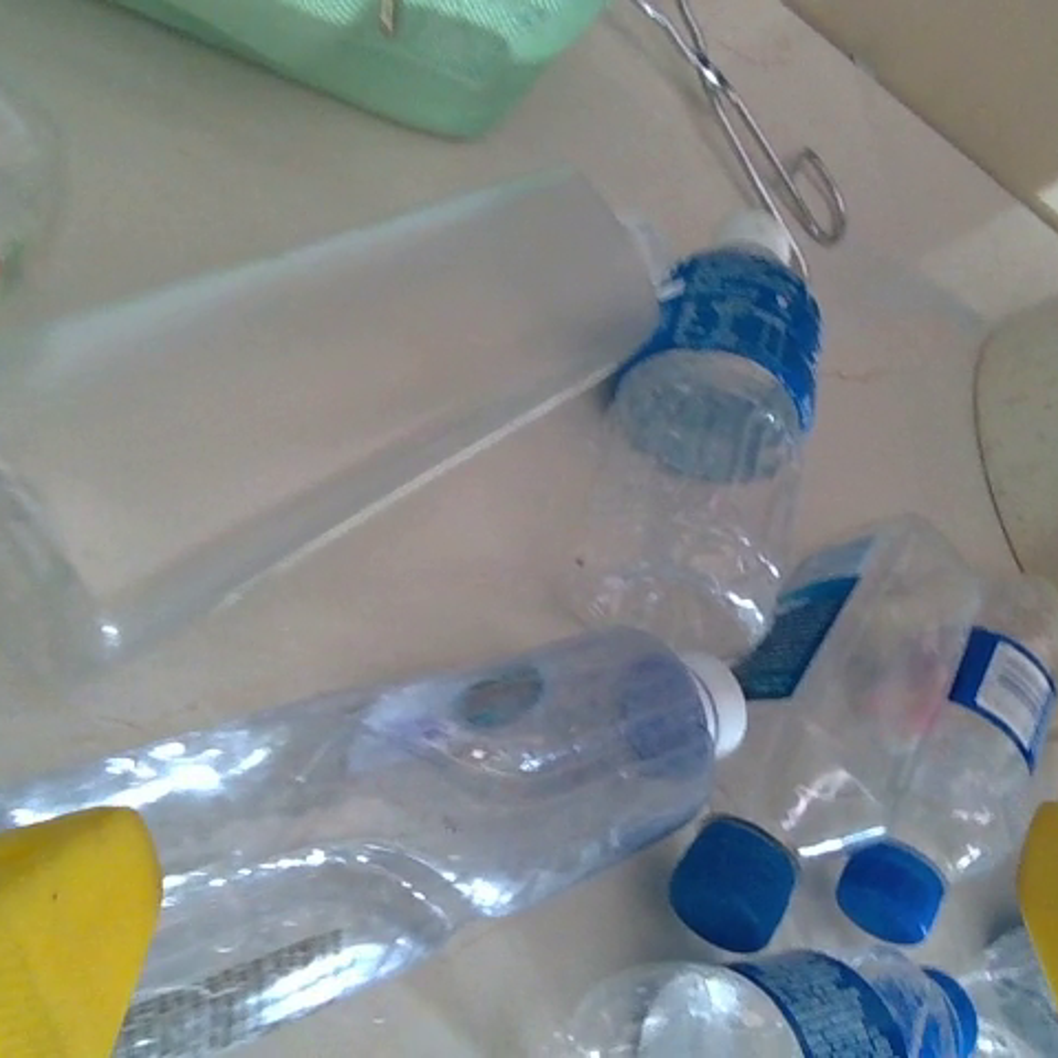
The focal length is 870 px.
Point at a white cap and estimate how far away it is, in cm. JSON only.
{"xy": [726, 706], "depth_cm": 23.3}
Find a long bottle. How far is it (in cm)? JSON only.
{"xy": [333, 832], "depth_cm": 14.9}
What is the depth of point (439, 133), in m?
0.277
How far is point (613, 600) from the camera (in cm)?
23.8
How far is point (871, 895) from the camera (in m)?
0.271
